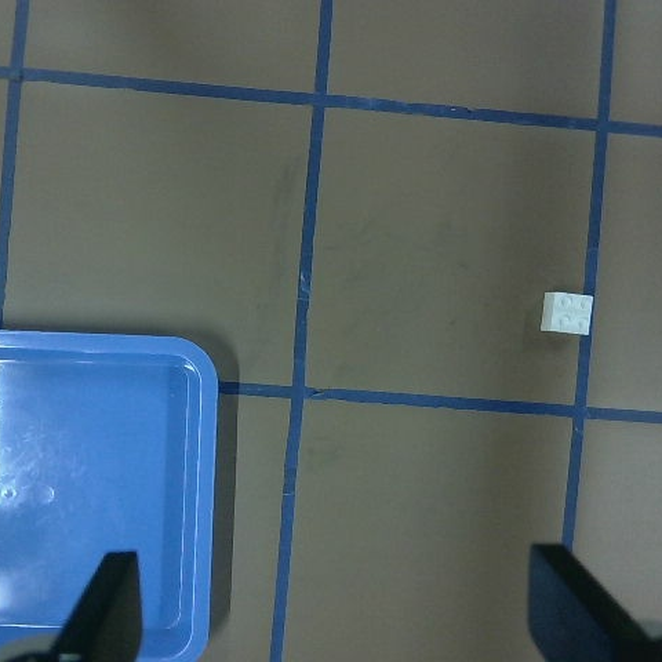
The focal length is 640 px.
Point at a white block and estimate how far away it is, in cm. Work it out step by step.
Pixel: (566, 311)
Opposite edges: (544, 310), (590, 315)
Apparent size = sqrt((590 - 544)^2 + (315 - 310)^2) = 46 px
True size: about 3.7 cm
Depth = focal length * true size / apparent size = 640 * 3.7 / 46 = 51.5 cm
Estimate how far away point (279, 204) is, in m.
0.520
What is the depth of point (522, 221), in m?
0.529
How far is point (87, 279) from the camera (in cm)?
51.5
